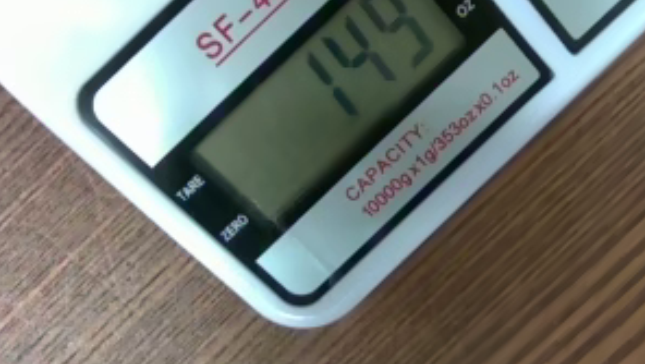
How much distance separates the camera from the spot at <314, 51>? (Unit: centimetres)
13.2 cm
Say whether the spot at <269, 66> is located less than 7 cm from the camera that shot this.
No
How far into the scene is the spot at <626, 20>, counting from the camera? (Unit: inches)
5.2 in
